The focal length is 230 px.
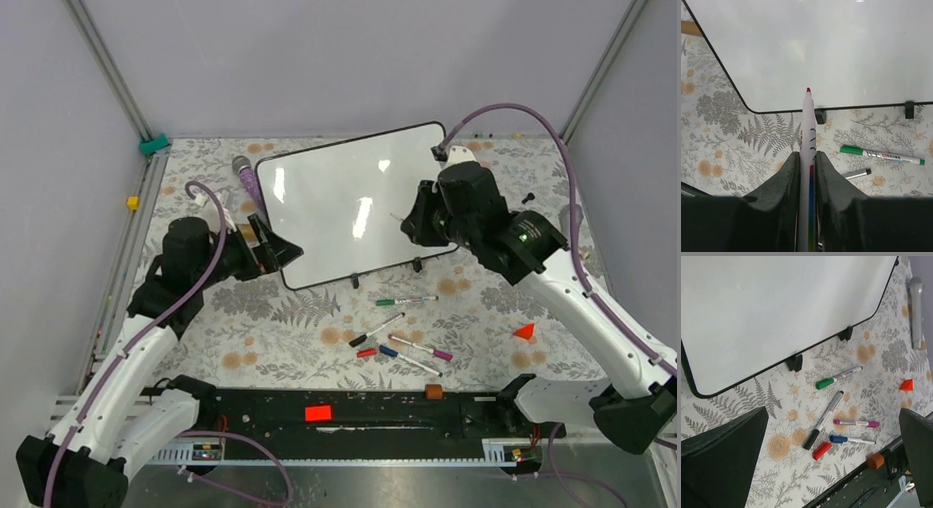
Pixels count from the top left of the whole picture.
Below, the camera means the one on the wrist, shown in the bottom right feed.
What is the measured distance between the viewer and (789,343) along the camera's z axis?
350mm

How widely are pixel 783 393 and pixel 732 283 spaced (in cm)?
19.6

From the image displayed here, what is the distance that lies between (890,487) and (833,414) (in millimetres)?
260

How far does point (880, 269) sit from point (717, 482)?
0.442 metres

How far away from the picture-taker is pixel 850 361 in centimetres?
49.5

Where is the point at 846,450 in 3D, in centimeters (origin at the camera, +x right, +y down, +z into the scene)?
(8.1, 14.1, 45.8)

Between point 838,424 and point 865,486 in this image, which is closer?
point 838,424

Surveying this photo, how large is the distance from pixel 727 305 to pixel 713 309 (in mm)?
15

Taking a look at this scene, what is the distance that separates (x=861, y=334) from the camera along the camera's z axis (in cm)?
53.0

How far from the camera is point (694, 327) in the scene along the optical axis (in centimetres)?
22.7

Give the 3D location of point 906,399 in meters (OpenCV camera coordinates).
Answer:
(0.294, 0.053, 0.631)

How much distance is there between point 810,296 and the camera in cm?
31.8

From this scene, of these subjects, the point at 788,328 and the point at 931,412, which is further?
the point at 931,412

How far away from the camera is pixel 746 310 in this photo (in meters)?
0.257

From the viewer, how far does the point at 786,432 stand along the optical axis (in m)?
0.378

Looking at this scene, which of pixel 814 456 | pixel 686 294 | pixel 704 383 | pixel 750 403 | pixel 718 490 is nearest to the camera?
pixel 718 490

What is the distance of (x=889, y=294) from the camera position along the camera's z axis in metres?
0.627

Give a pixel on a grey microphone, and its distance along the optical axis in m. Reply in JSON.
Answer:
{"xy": [915, 311], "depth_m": 0.679}
